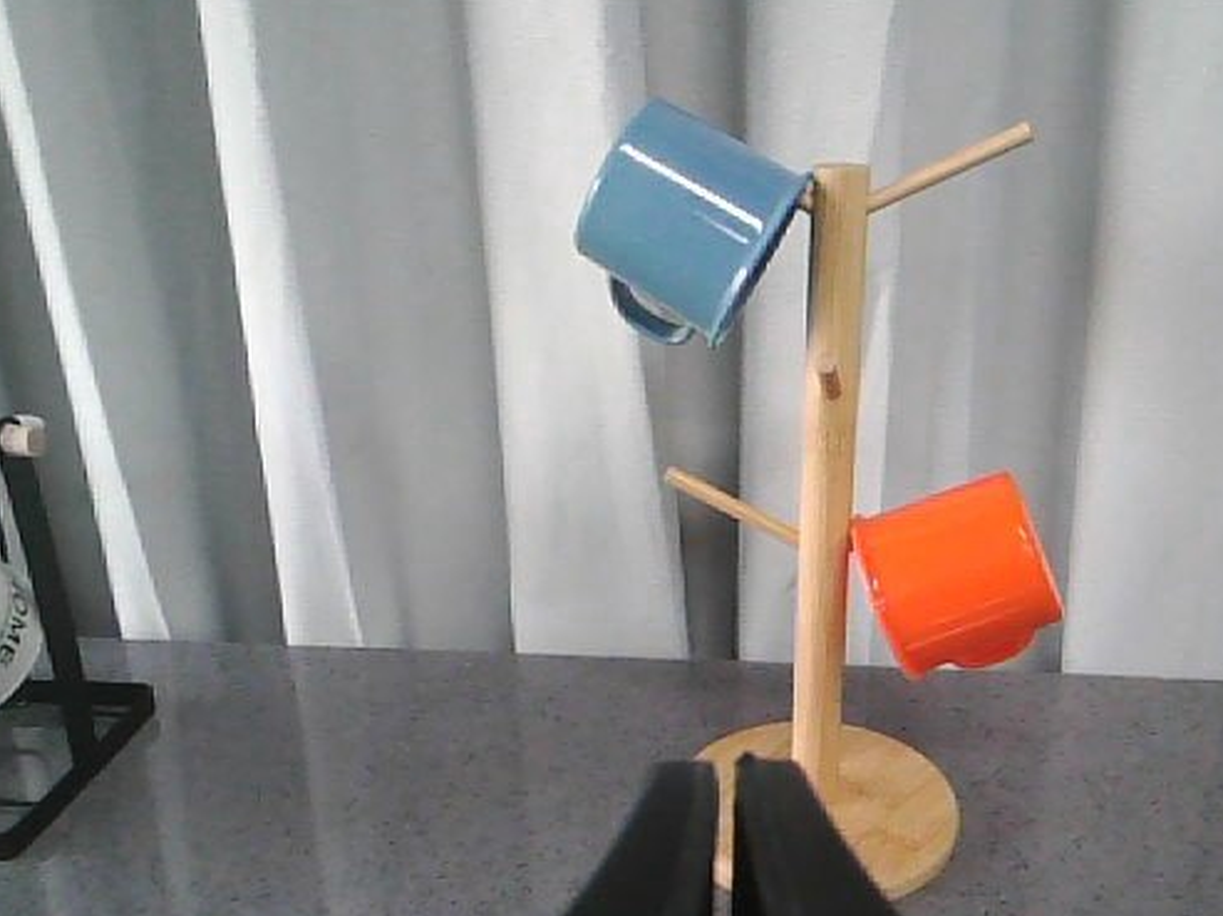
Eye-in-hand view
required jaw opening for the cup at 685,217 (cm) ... 7.1
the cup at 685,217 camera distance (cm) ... 44.2
